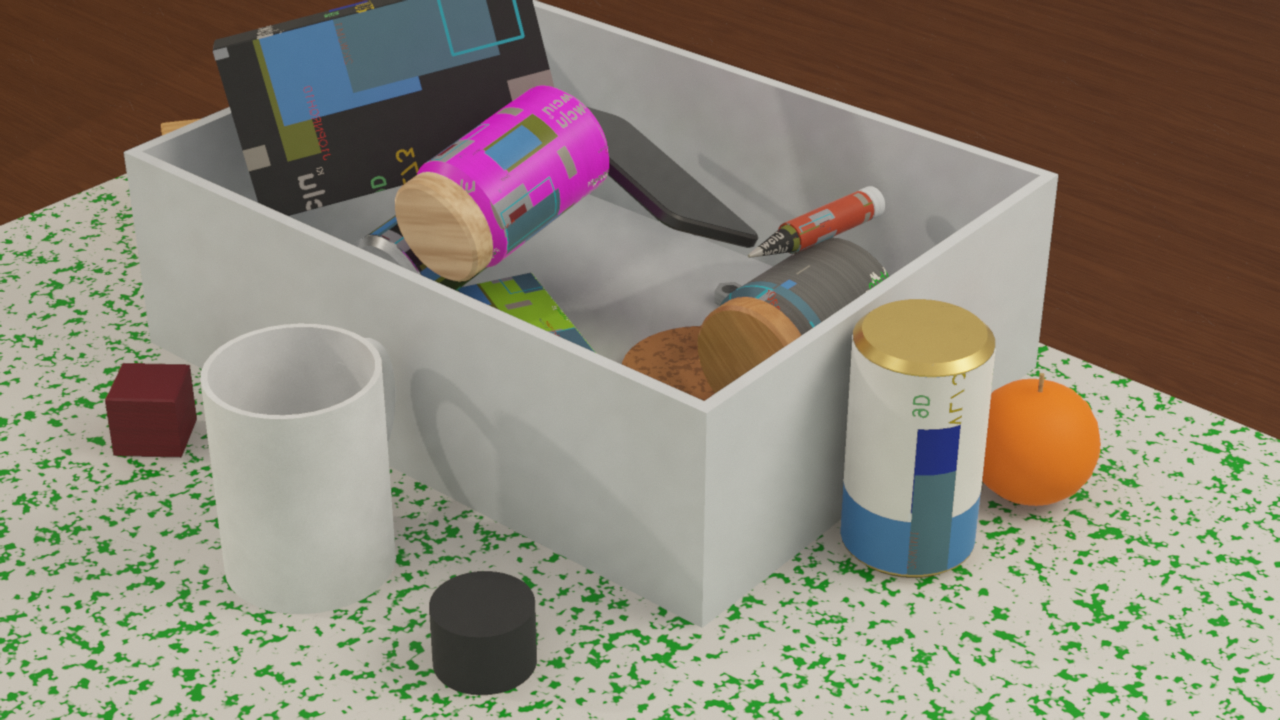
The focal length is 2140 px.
[INFO] the point at (687, 613) distance to camera: 100.1 cm
[INFO] estimated 3D distance, the cube at (151, 410) to the box at (372, 91): 20.7 cm
[INFO] nearer the camera, the can at (916, 436) or the box at (372, 91): The can
[INFO] direct distance the point at (109, 104)–the point at (1206, 337): 149.7 cm
[INFO] the point at (109, 104) camera depth: 292.9 cm
[INFO] the cylinder at (483, 632) range from camera: 94.2 cm
[INFO] the point at (232, 38) to the can at (916, 436) straight line: 43.8 cm
